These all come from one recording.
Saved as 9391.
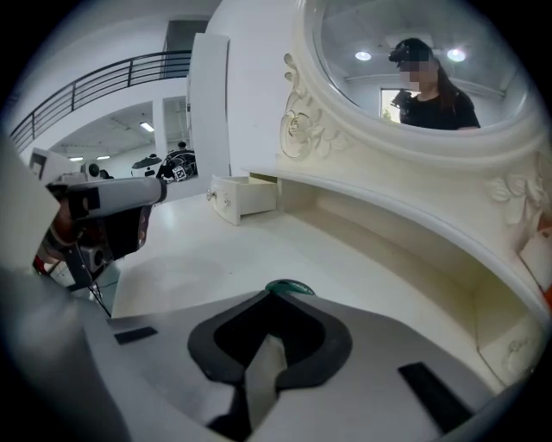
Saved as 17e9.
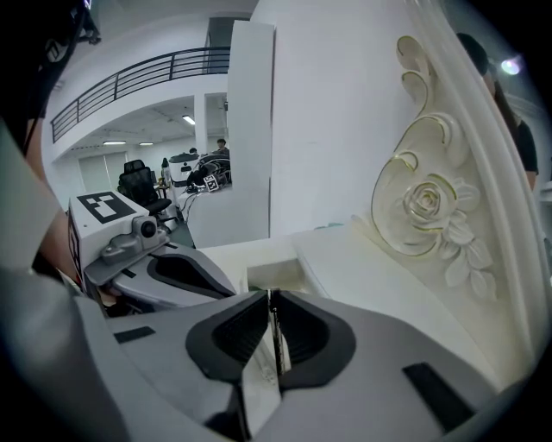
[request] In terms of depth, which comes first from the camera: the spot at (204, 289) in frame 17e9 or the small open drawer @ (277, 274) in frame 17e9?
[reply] spot at (204, 289) in frame 17e9
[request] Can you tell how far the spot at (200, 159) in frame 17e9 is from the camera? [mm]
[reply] 813
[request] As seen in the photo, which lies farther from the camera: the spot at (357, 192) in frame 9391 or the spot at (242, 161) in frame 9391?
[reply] spot at (242, 161) in frame 9391
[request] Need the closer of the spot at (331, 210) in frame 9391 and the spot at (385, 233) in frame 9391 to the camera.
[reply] spot at (385, 233) in frame 9391
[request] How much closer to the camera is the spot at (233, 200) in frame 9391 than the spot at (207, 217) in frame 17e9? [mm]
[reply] 605
